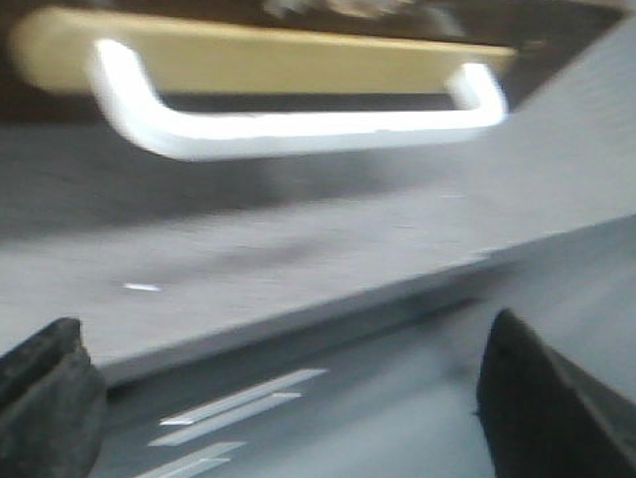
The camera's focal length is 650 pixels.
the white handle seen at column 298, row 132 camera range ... 7.9 inches.
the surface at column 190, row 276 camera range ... 12.9 inches.
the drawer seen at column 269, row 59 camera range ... 8.1 inches.
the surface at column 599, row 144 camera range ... 24.1 inches.
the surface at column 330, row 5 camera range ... 7.9 inches.
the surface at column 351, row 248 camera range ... 15.4 inches.
